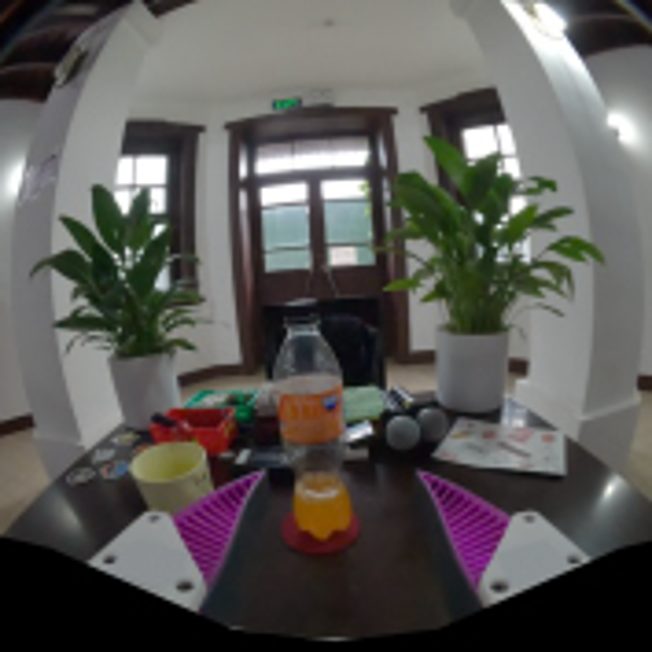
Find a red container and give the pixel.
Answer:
(189, 425)

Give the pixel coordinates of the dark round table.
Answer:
[366, 594]

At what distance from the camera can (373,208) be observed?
4280 mm

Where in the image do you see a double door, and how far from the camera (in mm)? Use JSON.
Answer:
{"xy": [311, 215], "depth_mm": 4293}

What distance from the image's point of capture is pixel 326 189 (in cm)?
425.1

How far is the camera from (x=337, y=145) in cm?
413.0

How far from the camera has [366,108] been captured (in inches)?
143.74

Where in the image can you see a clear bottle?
(314,436)

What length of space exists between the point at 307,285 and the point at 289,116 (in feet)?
7.99

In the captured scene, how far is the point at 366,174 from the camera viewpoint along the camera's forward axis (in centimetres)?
422.2

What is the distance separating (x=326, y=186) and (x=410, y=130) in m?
1.45

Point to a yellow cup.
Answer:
(171,477)

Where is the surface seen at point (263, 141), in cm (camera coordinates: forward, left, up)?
(408.1, 92.5, 269.7)

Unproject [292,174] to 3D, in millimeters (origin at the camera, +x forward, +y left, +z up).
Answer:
(4183, 478, 2136)

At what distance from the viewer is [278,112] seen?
363.8 centimetres

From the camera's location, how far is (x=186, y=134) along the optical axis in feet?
11.54

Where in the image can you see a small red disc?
(322, 539)

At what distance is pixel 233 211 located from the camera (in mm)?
3896

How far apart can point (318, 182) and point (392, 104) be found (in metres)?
1.59
